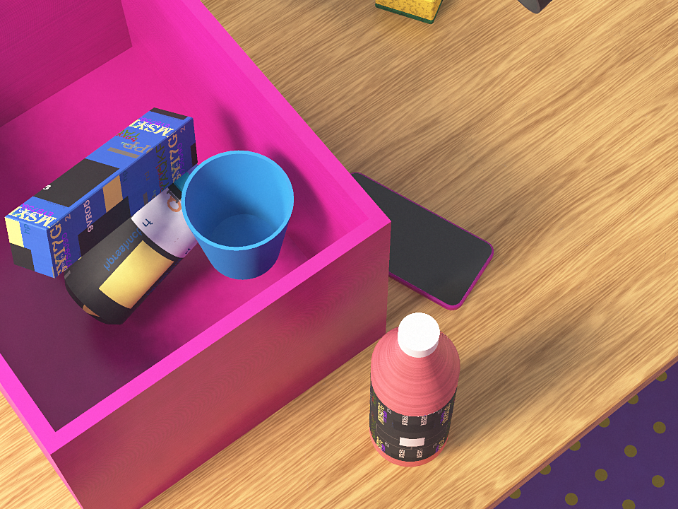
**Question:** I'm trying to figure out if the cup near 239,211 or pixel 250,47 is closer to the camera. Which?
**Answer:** cup near 239,211

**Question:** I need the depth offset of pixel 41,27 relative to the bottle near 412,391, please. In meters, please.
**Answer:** 0.22

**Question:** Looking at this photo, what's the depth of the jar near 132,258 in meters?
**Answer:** 1.19

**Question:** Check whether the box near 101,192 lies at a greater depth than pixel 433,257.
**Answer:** no

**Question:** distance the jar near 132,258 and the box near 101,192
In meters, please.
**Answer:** 0.12

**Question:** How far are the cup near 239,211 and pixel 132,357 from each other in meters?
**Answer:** 0.17

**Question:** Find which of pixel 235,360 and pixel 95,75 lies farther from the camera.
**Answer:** pixel 95,75

